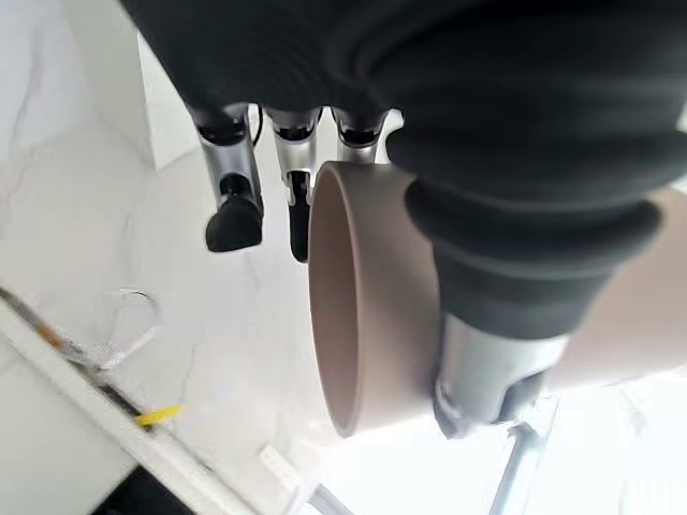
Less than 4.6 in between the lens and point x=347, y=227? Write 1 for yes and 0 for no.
0
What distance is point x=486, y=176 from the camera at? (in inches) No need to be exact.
2 in
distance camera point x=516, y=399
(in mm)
81 mm
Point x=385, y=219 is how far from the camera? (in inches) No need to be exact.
4 in
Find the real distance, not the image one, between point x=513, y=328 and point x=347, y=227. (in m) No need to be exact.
0.11 m
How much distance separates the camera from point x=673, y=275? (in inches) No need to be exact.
4 in
